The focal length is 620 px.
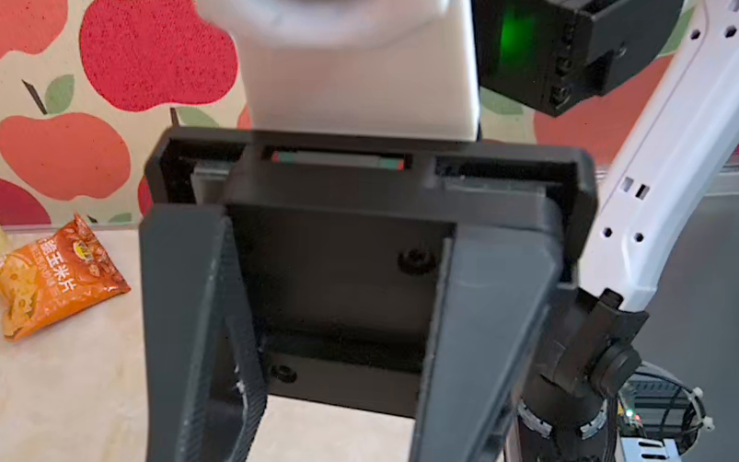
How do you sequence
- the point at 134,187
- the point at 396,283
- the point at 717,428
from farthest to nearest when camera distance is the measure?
the point at 134,187, the point at 717,428, the point at 396,283

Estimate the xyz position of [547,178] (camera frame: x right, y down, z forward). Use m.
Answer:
(0.035, -0.009, 0.143)

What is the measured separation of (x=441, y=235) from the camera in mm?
129

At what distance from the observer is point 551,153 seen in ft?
0.470

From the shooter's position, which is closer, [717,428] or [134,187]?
[717,428]

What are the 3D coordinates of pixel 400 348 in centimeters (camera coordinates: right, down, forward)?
(0.7, 2.8, 15.8)

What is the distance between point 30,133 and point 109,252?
7.46 inches

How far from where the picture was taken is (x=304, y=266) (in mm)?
141

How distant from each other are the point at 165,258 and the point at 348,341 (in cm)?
5.5

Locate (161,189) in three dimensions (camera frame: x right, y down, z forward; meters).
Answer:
(-0.051, -0.009, 0.147)

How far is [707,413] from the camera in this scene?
1.815 feet

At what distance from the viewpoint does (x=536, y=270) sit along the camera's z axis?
0.121 metres

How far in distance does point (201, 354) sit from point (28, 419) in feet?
1.889

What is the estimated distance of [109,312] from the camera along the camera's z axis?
0.669 metres

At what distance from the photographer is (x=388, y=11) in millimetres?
104

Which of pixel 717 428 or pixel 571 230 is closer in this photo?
pixel 571 230

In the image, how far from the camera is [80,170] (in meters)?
0.809

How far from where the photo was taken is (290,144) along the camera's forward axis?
0.148 m

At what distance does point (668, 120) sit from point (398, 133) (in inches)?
12.83

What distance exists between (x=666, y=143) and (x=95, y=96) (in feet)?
1.999

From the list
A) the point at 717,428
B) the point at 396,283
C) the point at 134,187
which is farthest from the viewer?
the point at 134,187

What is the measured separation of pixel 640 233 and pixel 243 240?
36.2cm
